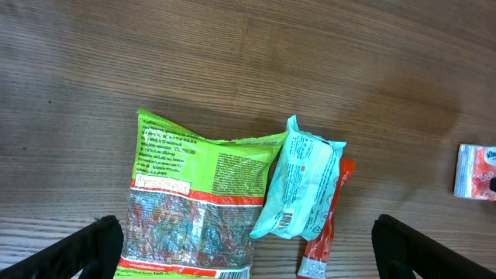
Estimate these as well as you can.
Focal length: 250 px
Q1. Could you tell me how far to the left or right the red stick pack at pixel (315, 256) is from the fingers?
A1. 7.6 centimetres to the right

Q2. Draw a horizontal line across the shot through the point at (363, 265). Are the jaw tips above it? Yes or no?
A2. Yes

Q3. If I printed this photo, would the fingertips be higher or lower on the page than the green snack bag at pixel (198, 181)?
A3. Lower

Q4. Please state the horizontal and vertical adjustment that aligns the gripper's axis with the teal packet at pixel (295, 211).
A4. 4.6 centimetres to the right and 10.0 centimetres down

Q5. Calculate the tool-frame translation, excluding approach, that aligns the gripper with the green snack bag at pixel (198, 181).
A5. 4.5 centimetres to the left and 6.3 centimetres down

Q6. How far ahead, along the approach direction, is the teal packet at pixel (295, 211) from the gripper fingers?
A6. 12.1 centimetres

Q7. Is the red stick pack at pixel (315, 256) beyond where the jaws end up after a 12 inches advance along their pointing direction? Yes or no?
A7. No

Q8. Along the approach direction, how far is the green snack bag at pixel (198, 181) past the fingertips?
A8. 11.9 centimetres

